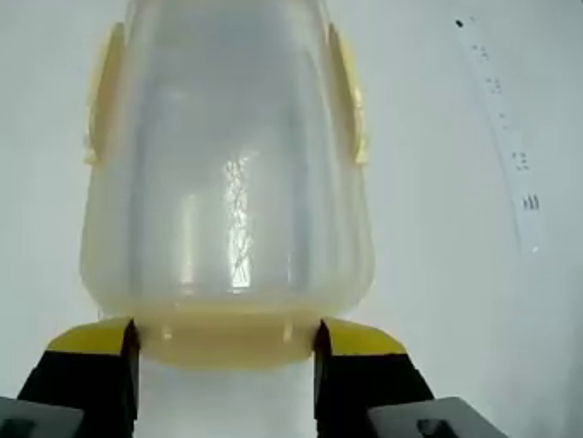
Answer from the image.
distance from camera to the spot at pixel (444, 253) (millimetres) ... 266
depth reading for the spot at pixel (98, 38) (millimetres) ... 231
depth of the spot at pixel (499, 55) (millimetres) ... 355
